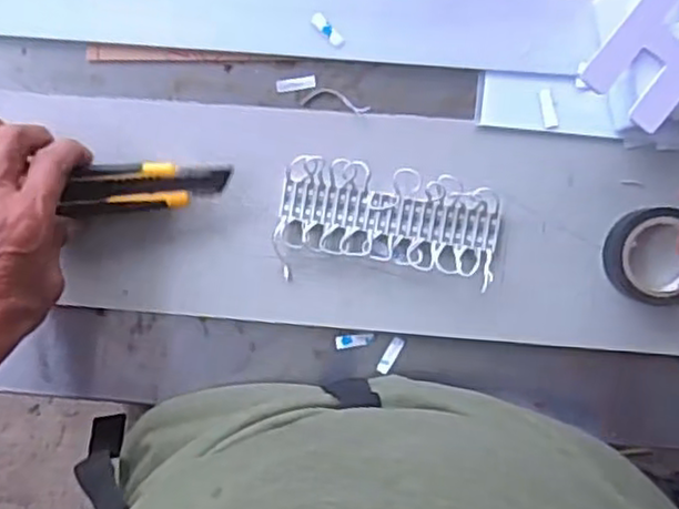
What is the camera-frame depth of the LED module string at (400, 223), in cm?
48.3
